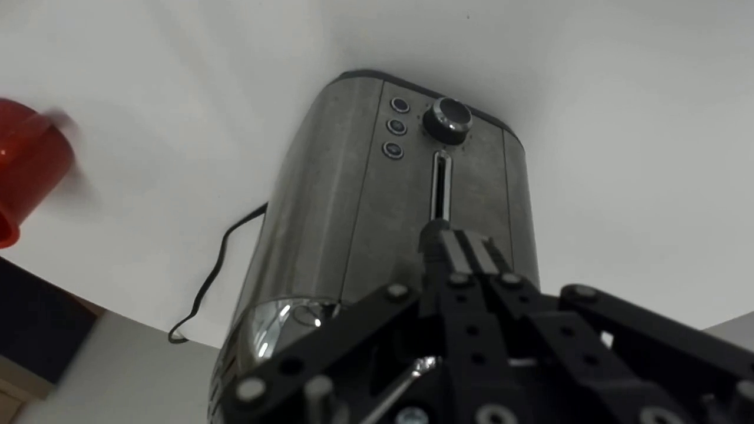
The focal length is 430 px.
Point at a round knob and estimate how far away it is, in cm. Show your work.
Pixel: (446, 121)
Edges: (428, 110), (468, 131)
Span in the image = √((468 - 428)² + (131 - 110)²) = 45 px
Physical span ≈ 2.6 cm
Depth = focal length · physical span / span in the image = 430 · 2.6 / 45 = 24.8 cm
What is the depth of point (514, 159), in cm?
26.4
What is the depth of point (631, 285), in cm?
41.5
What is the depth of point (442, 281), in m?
0.132
